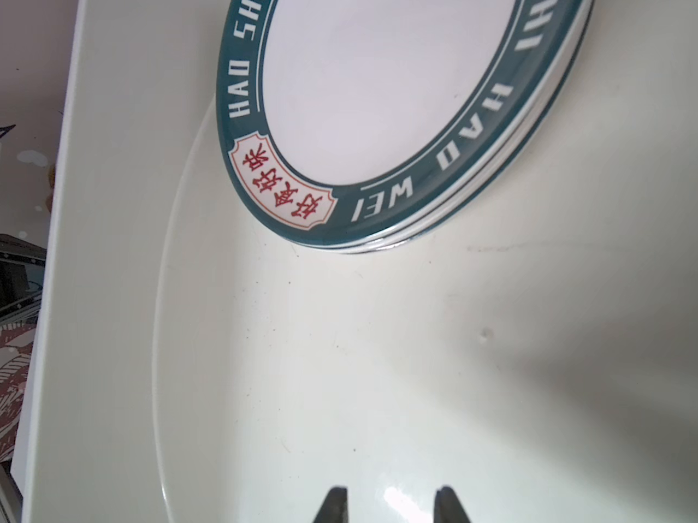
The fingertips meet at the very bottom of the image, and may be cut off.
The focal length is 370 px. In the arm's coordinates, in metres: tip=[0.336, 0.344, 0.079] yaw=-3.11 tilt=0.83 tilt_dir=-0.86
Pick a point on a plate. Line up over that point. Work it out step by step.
Plate: pixel (386, 80)
Going straight down, the gripper lands at: (468, 454)
Error right in the picture: about -0.020 m
Error up in the picture: about 0.139 m
Picture right, in the arm's axes = (cos(yaw), sin(yaw)) = (cos(-3.11), sin(-3.11)) = (-1.000, -0.032)
Picture up, in the arm's axes = (-sin(yaw), cos(yaw)) = (0.032, -1.000)
Move = error right * picture right + error up * picture up = -0.020 * (-1.000, -0.032) + 0.139 * (0.032, -1.000) = (0.024, -0.138) m
Target = tip + move = (0.336, 0.344) + (0.024, -0.138) = (0.360, 0.206) m
Length of the move = sqrt(0.024^2 + (-0.138)^2) = 0.140 m
Already lined up (within 0.02 m)? 0.140 >= 0.02, so no
